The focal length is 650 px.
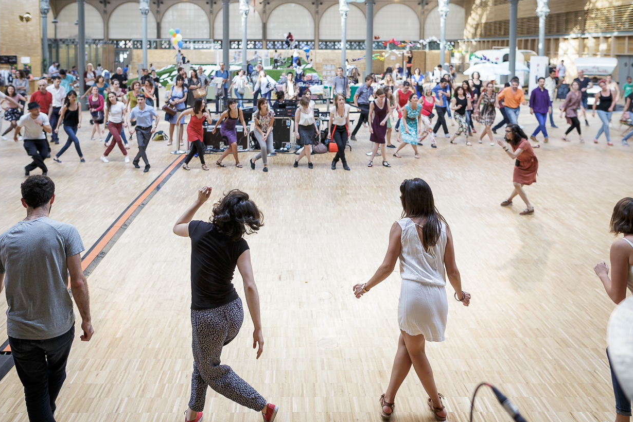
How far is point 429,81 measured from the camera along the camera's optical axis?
3679cm

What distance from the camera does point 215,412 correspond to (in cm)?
414

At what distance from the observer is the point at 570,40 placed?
3467 centimetres

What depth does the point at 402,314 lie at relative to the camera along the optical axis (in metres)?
3.77

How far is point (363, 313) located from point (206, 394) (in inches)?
78.8

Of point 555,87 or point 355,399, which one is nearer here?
point 355,399

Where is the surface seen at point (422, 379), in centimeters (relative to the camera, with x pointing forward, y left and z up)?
(395, -64, -102)

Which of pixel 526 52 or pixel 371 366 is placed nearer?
pixel 371 366

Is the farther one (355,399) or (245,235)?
(245,235)

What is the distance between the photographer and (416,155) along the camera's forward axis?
1474 cm

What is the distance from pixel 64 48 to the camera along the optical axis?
1617 inches

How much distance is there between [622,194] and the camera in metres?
10.5

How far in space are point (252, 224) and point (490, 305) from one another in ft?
10.5

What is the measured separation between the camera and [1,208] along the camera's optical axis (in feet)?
31.5

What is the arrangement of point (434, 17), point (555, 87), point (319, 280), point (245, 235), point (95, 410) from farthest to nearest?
point (434, 17) → point (555, 87) → point (245, 235) → point (319, 280) → point (95, 410)

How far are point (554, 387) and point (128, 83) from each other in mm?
28294

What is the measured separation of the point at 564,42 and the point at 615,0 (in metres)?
4.87

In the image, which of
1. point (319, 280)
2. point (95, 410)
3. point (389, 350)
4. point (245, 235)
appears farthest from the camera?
point (245, 235)

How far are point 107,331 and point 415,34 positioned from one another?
4773 cm

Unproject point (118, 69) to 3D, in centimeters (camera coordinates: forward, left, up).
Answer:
(2712, 819, 587)

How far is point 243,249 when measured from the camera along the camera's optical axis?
3.59 metres

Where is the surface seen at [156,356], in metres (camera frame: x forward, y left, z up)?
(4.91, 1.20, -1.09)

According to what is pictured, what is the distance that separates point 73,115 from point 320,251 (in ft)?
24.7
